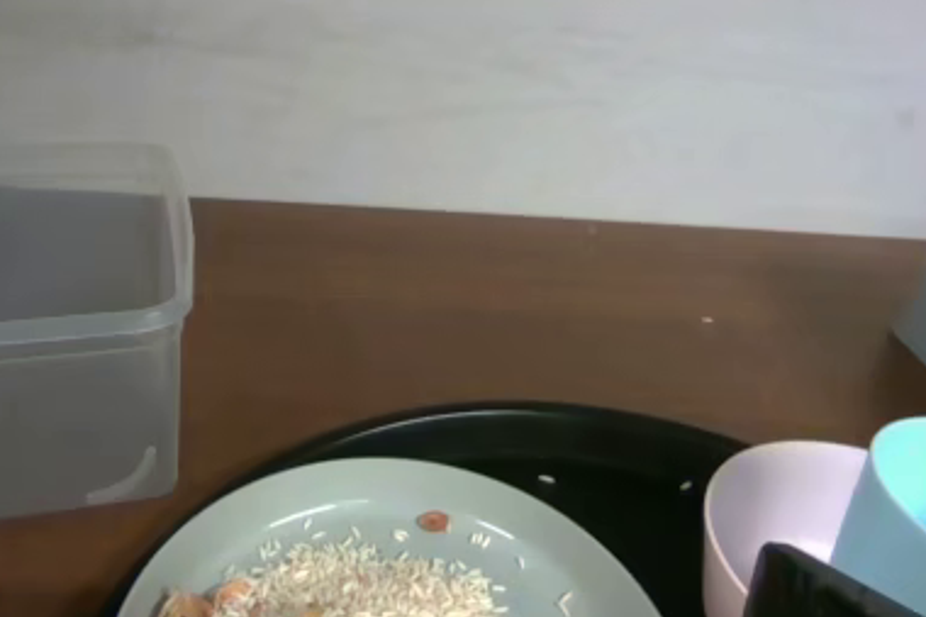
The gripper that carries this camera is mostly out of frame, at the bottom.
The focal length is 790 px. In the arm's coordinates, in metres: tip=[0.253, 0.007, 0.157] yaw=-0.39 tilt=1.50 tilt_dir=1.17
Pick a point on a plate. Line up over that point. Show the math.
Plate: pixel (544, 557)
Spot straight below the gripper: below the image
Error right in the image ≈ 0.081 m
Error up in the image ≈ 0.156 m
Image right, in the arm's axes = (cos(yaw), sin(yaw)) = (cos(-0.39), sin(-0.39)) = (0.925, -0.380)
Image up, in the arm's axes = (-sin(yaw), cos(yaw)) = (0.380, 0.925)
Move = error right * image right + error up * image up = 0.081 * (0.925, -0.380) + 0.156 * (0.380, 0.925) = (0.134, 0.114) m
Goal = tip + move = (0.253, 0.007) + (0.134, 0.114) = (0.387, 0.121) m
Length of the move = sqrt(0.134^2 + 0.114^2) = 0.176 m
Already lined up (within 0.02 m)? 0.176 >= 0.02, so no
